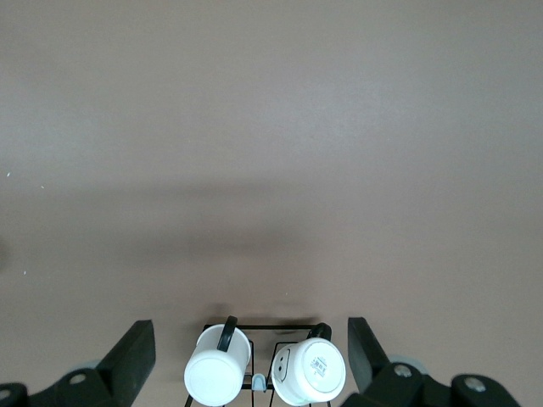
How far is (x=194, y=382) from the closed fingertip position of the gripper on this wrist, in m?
0.378

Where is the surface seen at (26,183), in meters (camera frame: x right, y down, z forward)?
(-0.445, -0.038, 0.586)

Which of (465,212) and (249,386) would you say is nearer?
(249,386)

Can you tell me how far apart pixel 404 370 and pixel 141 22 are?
61.1 cm

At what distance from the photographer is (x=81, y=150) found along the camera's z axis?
573 millimetres

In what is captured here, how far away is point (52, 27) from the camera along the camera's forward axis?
537 millimetres

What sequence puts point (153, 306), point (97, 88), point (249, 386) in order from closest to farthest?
1. point (249, 386)
2. point (97, 88)
3. point (153, 306)

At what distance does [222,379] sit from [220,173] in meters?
0.324

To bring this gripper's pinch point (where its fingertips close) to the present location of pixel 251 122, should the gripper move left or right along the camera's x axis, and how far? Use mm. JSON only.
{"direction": "left", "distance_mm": 27}

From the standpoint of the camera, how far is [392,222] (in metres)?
0.580

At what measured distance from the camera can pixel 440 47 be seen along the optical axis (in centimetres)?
52.4

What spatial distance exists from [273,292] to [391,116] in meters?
0.374

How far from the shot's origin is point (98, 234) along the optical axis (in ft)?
1.968

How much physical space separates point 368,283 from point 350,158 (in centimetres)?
23.0

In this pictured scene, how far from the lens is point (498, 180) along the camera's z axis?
1.837 ft

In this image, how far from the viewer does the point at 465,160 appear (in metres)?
0.556

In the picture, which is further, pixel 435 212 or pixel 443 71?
pixel 435 212

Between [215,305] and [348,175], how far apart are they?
1.129 ft

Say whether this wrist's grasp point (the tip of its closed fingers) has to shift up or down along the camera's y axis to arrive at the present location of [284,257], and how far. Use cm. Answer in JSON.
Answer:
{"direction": "down", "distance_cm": 3.6}

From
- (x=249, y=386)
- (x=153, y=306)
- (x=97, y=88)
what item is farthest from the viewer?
(x=153, y=306)

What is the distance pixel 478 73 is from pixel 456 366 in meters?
0.535

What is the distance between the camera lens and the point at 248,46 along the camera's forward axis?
53.4 cm

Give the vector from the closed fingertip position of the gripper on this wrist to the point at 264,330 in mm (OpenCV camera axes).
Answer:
(-7, 179, 460)

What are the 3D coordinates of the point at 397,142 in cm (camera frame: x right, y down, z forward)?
(21.0, -10.5, 55.5)

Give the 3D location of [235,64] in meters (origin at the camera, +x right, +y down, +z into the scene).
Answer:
(-0.063, -0.231, 0.540)

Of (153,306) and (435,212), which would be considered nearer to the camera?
(435,212)

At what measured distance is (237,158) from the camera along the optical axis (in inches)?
22.37
